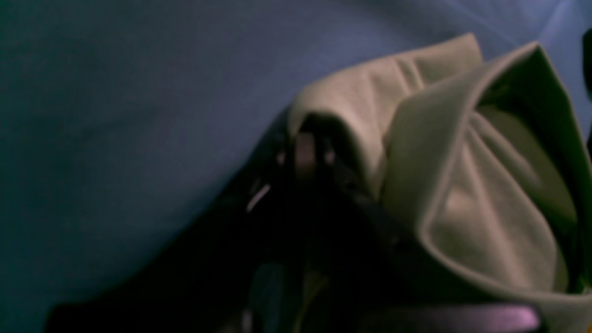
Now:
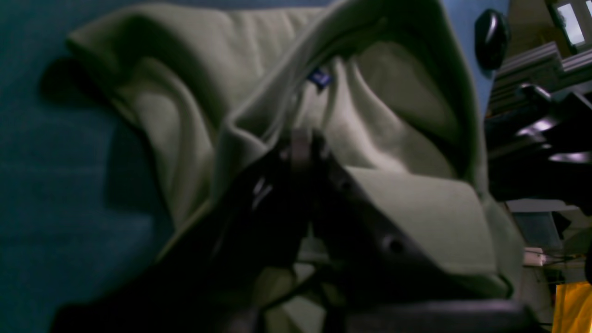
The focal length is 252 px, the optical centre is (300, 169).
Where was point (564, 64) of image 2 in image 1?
out of view
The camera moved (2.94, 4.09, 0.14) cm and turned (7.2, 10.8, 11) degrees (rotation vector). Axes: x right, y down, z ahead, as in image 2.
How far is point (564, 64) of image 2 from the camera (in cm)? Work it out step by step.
Match in image 1: out of view, so can't triangulate
Depth: about 60.0 cm
